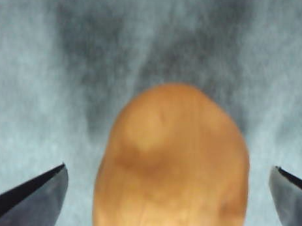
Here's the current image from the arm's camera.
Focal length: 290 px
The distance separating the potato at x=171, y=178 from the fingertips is 1.6 inches.
